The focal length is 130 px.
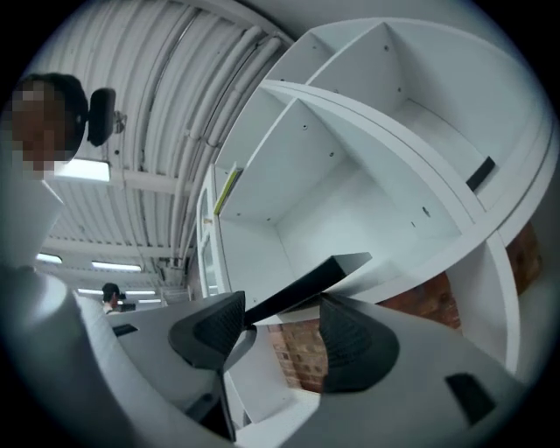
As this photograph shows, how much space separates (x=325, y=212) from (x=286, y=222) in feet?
0.555

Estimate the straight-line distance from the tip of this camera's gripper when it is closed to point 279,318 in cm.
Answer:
13.1

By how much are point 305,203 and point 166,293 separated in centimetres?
382.9

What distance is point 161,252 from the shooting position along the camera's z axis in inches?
90.03

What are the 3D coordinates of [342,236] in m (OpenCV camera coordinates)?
(0.179, 0.030, 0.358)

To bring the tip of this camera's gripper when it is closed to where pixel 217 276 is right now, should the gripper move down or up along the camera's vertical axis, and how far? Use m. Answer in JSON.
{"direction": "down", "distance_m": 0.084}

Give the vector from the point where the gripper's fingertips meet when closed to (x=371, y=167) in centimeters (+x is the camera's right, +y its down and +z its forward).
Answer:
(18.7, -16.9, 11.1)

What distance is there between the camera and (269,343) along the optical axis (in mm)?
496

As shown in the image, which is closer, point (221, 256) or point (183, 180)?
point (221, 256)

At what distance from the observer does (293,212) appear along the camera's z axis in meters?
0.494

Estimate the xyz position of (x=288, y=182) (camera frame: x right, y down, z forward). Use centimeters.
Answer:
(2.4, -12.9, 37.8)

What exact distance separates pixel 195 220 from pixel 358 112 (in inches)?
76.93

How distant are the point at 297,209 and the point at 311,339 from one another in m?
0.543

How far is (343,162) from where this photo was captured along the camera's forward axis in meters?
0.363

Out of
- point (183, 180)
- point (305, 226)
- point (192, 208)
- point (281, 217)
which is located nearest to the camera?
point (305, 226)

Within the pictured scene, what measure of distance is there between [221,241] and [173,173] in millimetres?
1654

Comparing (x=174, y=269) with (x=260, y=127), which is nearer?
(x=260, y=127)

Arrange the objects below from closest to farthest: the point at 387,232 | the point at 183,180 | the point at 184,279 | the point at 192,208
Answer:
the point at 387,232 < the point at 183,180 < the point at 192,208 < the point at 184,279

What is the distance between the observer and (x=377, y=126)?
0.327ft

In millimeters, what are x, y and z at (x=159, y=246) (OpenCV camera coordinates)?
(-2651, 444, 2300)

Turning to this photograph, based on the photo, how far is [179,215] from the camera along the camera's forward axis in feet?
4.762

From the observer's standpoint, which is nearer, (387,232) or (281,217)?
(387,232)

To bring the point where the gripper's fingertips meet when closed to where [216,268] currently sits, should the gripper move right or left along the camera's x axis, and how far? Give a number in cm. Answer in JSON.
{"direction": "left", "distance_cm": 16.8}

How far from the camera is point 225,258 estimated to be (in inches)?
13.41

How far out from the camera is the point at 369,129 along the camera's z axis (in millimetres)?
107

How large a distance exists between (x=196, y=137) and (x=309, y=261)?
123.1 cm

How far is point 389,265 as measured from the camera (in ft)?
0.851
